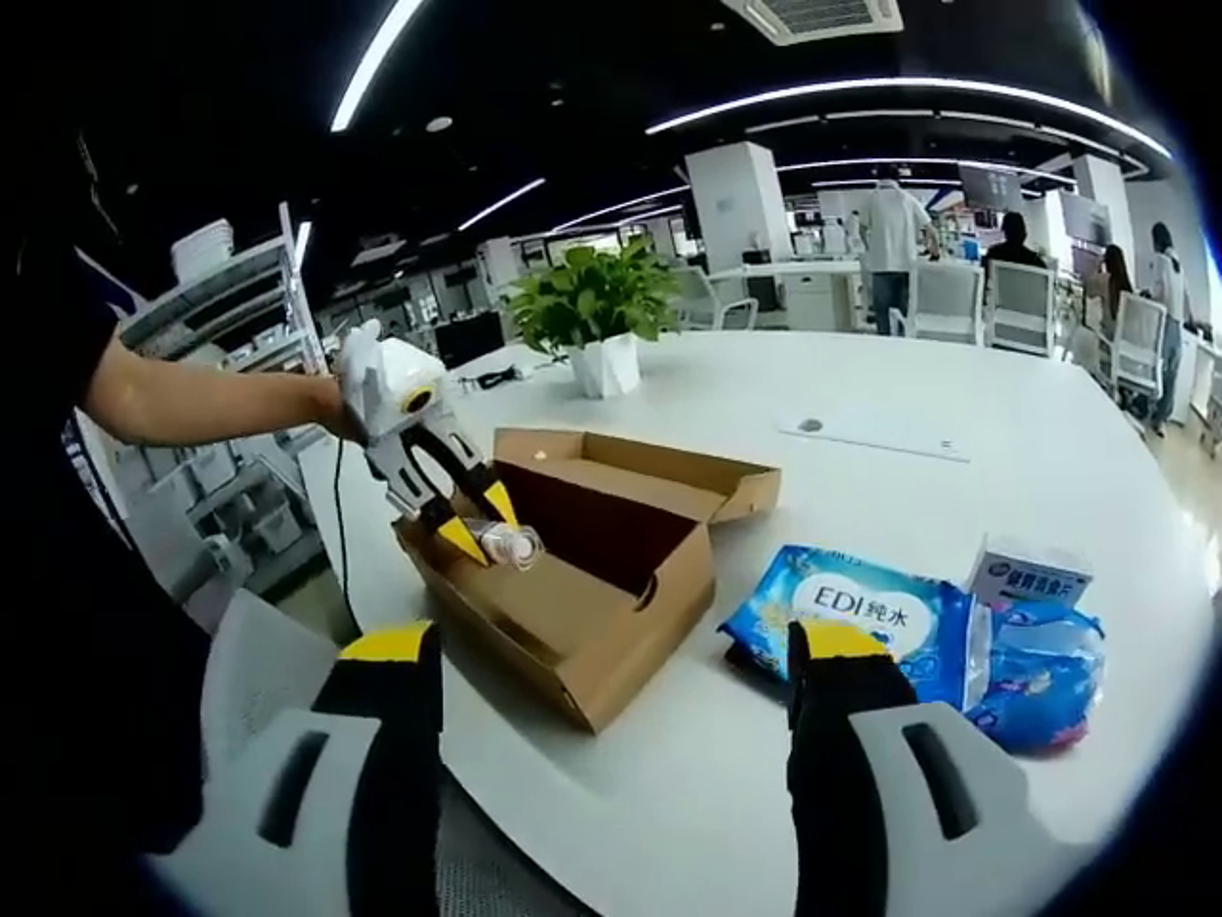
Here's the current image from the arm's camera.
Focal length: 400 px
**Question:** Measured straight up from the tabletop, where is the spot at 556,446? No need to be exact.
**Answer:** 57 mm

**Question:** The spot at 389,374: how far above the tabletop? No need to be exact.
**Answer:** 251 mm

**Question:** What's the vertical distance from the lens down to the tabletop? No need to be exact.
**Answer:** 277 mm

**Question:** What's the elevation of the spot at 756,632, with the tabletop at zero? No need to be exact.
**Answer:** 35 mm

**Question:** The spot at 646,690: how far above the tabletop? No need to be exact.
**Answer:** 0 mm

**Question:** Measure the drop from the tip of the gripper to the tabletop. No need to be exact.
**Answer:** 170 mm

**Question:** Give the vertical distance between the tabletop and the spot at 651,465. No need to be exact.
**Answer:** 26 mm

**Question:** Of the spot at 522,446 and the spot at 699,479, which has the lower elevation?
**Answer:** the spot at 699,479

